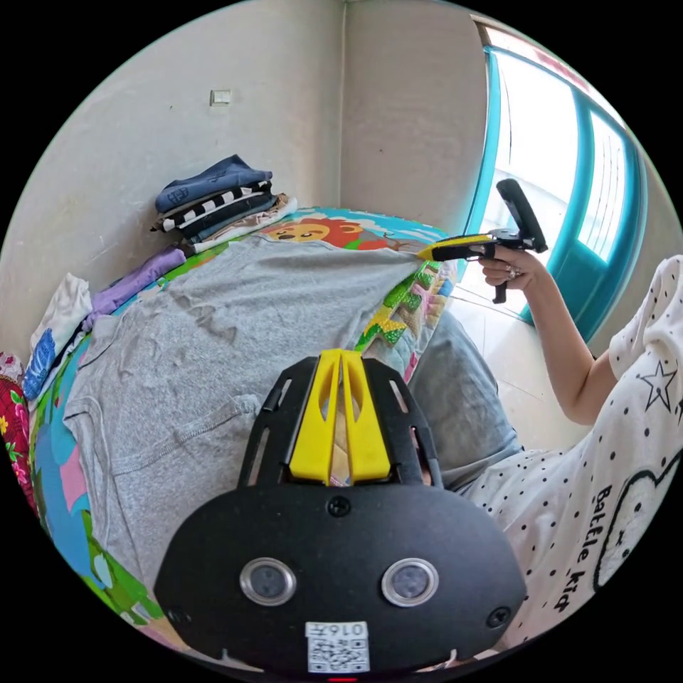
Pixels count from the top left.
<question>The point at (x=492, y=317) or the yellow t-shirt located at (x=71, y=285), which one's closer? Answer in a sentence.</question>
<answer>I don't see a yellow t-shirt.</answer>
<question>At which pixel can you see the gray short-sleeve shirt, and how far away, in m?</question>
<answer>(x=213, y=334), 0.31 meters</answer>
<question>how far between the point at (x=368, y=180) and the point at (x=459, y=191)
Answer in a sentence.</question>
<answer>That's roughly 0.89 meters.</answer>
<question>depth check: the point at (x=371, y=198) beyond the point at (x=465, y=479)?</question>
<answer>Yes.</answer>
